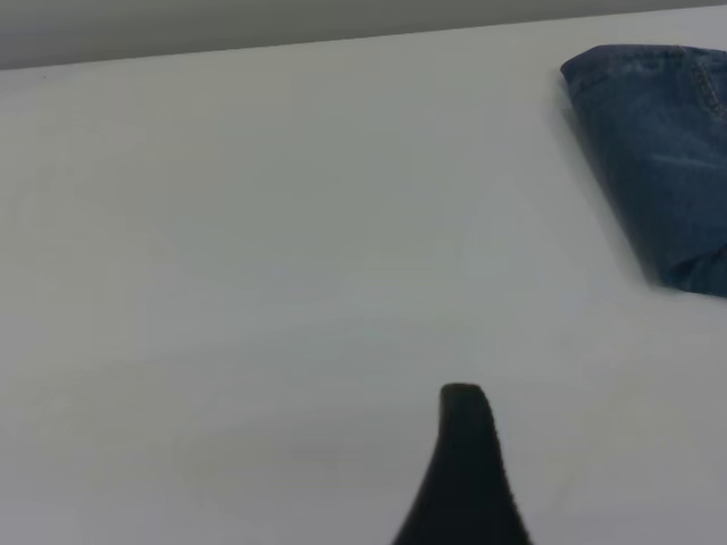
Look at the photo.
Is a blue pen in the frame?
nope

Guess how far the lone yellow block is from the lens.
no lone yellow block in view

